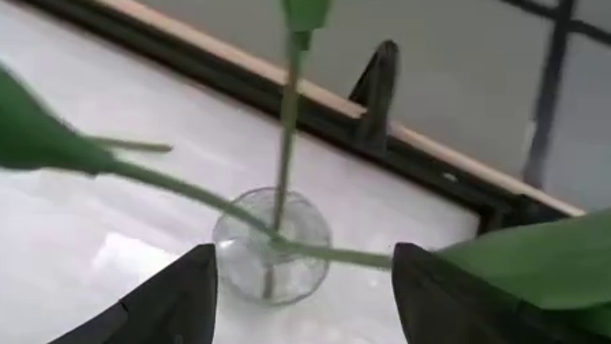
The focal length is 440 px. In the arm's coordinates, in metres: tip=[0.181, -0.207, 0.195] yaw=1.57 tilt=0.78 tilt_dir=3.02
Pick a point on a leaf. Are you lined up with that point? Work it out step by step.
Leaf: pixel (306, 15)
Going straight down, the gripper lands at: (246, 337)
Gap right in the picture ≈ -0.001 m
Gap up in the picture ≈ 0.066 m
Picture right, in the arm's axes = (cos(yaw), sin(yaw)) = (cos(1.57), sin(1.57)) = (0.001, 1.000)
Picture up, in the arm's axes = (-sin(yaw), cos(yaw)) = (-1.000, 0.001)
Move = gap right × picture right + gap up × picture up = -0.001 × (0.001, 1.000) + 0.066 × (-1.000, 0.001) = (-0.066, -0.001) m
New position = tip + move = (0.181, -0.207) + (-0.066, -0.001) = (0.115, -0.208) m
Distance to move = √((-0.066)² + (-0.001)²) = 0.066 m
Lined up (within 0.02 m)? 0.066 ≥ 0.02, so no
